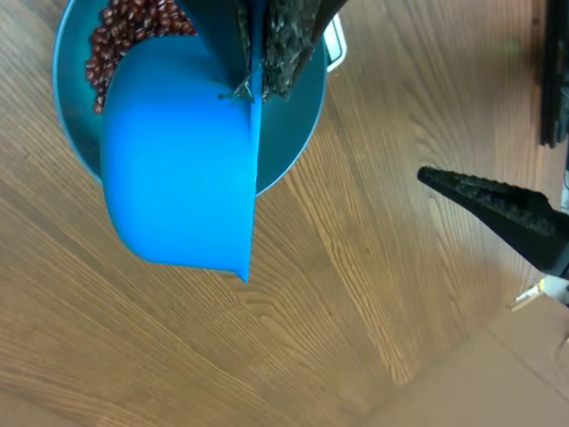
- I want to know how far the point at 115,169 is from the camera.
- Around 0.096 m.
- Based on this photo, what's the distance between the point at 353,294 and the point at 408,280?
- About 0.109 m.
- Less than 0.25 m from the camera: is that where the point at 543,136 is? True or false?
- false
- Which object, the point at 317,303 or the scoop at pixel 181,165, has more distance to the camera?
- The point at 317,303 lies farther out.
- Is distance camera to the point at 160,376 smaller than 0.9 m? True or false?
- true
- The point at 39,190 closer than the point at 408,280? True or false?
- true
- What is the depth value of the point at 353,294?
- 0.586 m, roughly.
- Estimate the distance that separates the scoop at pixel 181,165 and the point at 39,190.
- I'd say 0.276 m.
